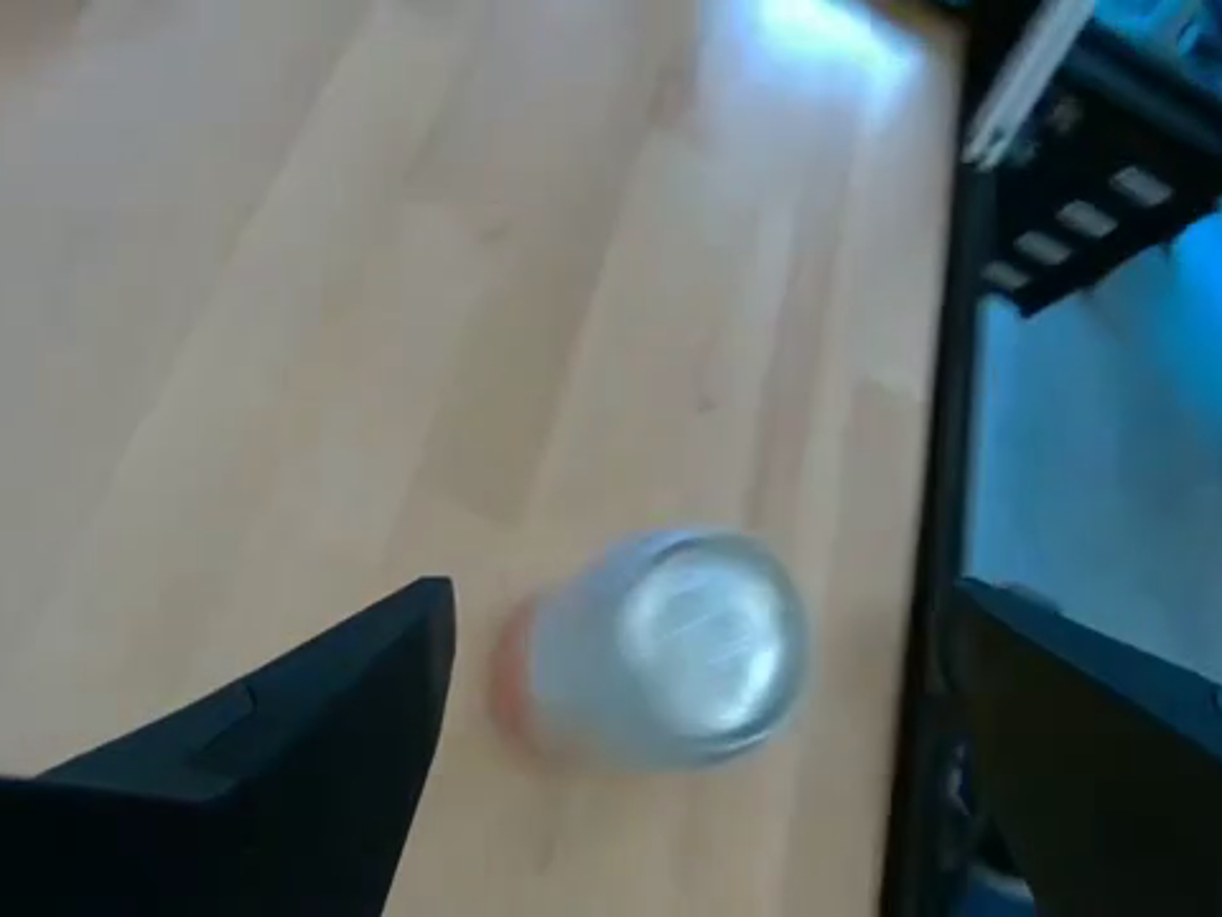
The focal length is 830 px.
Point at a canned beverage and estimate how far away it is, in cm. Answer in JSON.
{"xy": [660, 650], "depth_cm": 20.3}
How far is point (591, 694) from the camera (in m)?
0.213
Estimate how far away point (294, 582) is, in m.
0.291
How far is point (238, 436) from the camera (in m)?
0.299
